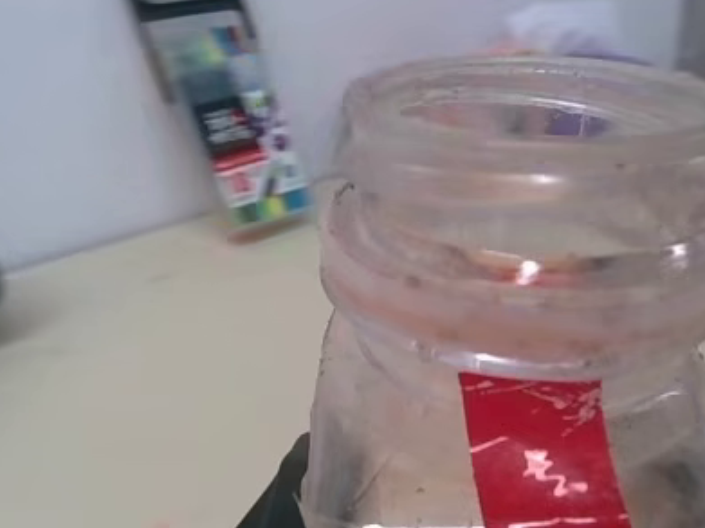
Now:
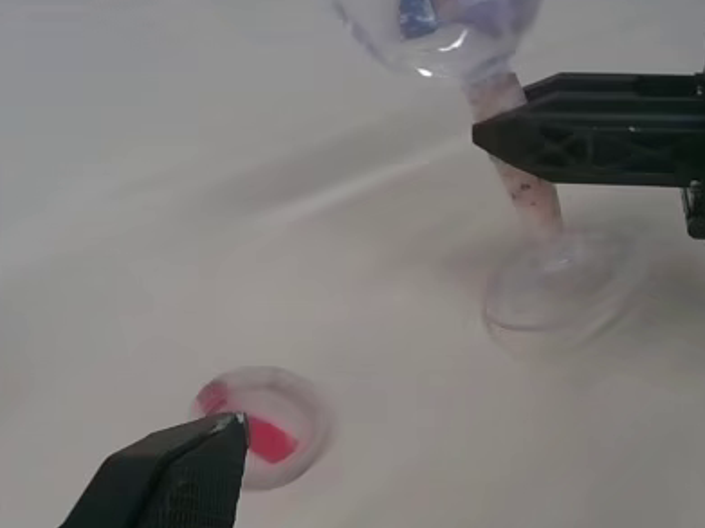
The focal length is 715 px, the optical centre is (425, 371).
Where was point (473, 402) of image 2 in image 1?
out of view
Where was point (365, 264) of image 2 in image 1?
out of view
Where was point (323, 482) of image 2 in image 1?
out of view
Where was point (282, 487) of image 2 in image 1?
out of view
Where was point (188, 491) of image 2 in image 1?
on the gripper
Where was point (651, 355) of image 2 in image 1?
out of view
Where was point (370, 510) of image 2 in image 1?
out of view
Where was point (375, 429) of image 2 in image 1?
out of view
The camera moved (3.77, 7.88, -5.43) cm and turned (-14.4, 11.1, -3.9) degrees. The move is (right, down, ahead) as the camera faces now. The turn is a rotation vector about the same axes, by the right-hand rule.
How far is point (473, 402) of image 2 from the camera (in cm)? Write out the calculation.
In image 1: out of view, so can't triangulate
Estimated depth ≈ 23.8 cm
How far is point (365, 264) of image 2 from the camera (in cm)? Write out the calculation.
In image 1: out of view, so can't triangulate
Estimated depth ≈ 28.5 cm
